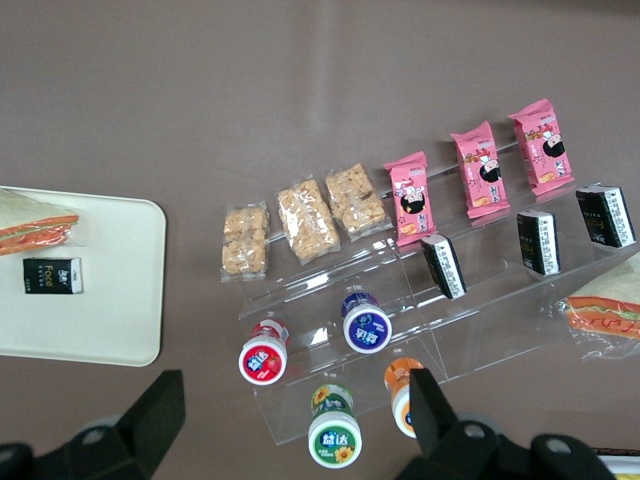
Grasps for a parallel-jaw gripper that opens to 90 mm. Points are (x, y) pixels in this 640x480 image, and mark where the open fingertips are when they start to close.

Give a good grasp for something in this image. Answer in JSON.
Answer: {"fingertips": [[236, 342], [295, 361]]}

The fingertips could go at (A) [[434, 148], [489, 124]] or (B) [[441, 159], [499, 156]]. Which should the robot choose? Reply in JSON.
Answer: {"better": "B", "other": "off_balance"}

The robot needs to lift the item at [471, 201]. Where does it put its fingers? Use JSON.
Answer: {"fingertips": [[444, 171], [503, 174]]}

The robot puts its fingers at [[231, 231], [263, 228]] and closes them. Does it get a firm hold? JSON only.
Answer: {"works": false, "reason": "too_narrow"}

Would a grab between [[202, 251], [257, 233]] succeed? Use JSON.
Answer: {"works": false, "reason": "finger_hits_object"}

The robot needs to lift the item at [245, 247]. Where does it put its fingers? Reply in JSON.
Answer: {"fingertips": [[219, 246], [273, 246]]}

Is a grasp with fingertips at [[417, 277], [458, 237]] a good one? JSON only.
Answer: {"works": true}

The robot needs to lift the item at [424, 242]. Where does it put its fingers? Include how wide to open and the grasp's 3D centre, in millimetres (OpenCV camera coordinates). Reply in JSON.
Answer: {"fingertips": [[422, 271], [459, 257]], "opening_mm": 51, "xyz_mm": [149, 31, 494]}

